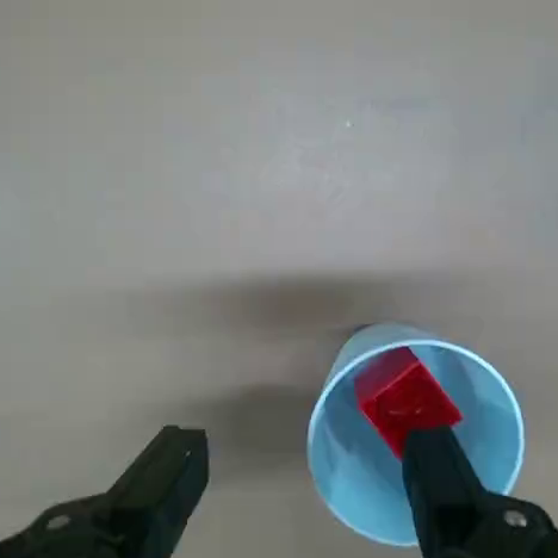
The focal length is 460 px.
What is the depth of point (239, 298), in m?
0.233
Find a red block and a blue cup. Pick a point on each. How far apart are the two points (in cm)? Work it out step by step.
Red block: at (400, 396), depth ≈ 18.5 cm
Blue cup: at (354, 470), depth ≈ 19.2 cm
Offset in the image plane ≈ 3.7 cm
Depth offset = 19.2 − 18.5 = 0.7 cm
Distance = √(offset in the image plane² + depth offset²) = √(3.7² + 0.7²) = 3.8 cm
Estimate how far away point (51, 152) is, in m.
0.221
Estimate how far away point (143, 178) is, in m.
0.224
